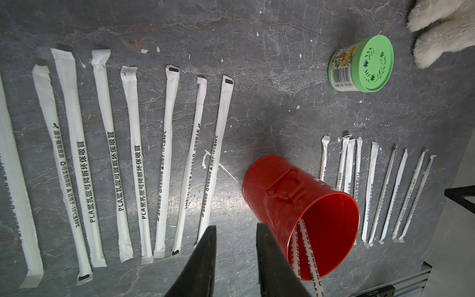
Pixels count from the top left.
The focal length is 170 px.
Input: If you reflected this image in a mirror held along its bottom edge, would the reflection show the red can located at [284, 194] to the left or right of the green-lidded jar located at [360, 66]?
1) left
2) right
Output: 1) left
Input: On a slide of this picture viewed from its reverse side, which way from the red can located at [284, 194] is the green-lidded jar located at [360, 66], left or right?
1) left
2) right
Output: 1) left
